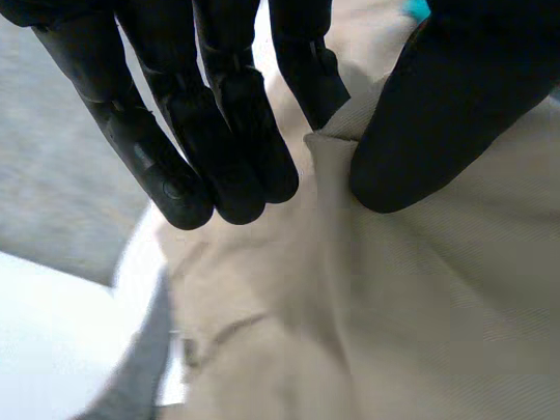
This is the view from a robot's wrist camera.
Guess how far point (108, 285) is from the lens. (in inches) Close to 22.9 in.
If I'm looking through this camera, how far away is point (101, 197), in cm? Approximately 54.4 cm.
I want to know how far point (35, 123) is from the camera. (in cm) About 48.3 cm.
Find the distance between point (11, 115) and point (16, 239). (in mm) Just about 153 mm.
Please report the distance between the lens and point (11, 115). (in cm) It's roughly 46.9 cm from the lens.
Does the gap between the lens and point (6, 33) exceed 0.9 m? Nope.
